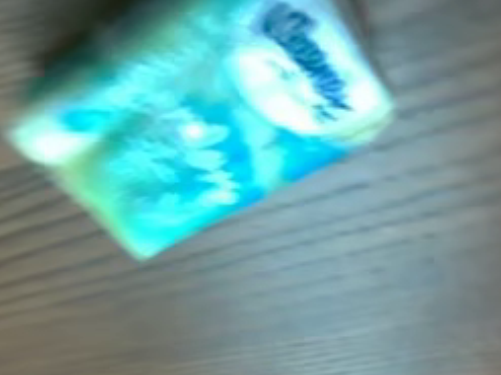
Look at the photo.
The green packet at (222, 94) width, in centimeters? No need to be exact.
5 centimeters
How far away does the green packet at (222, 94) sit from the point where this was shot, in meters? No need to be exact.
0.14 meters
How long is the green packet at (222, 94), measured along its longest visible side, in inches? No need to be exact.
3 inches
